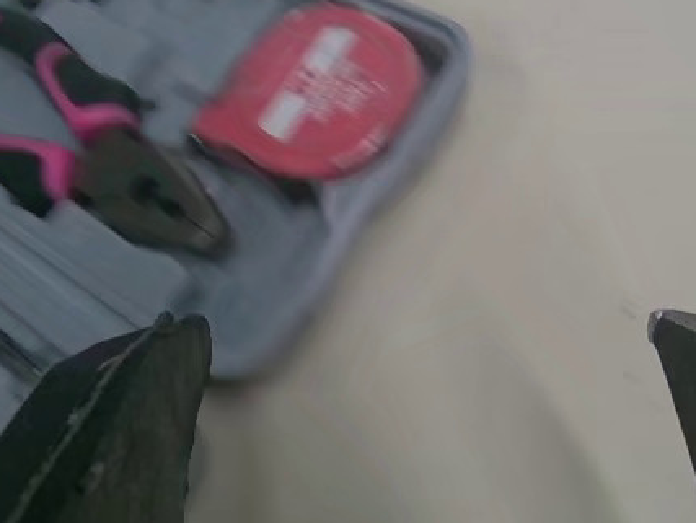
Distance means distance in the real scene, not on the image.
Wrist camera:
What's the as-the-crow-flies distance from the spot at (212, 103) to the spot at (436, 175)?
6.9cm
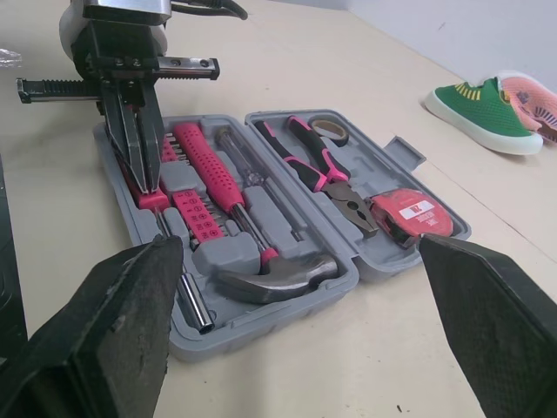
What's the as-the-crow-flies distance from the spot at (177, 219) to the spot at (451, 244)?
16.2cm
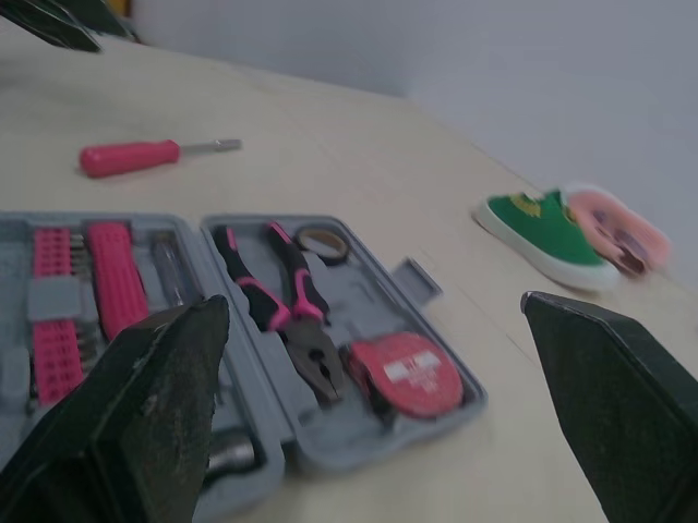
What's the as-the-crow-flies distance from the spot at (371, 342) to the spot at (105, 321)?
13.7cm
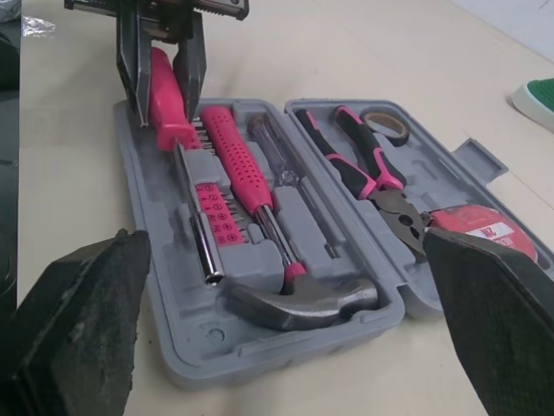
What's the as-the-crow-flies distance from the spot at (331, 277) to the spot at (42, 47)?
30.9cm
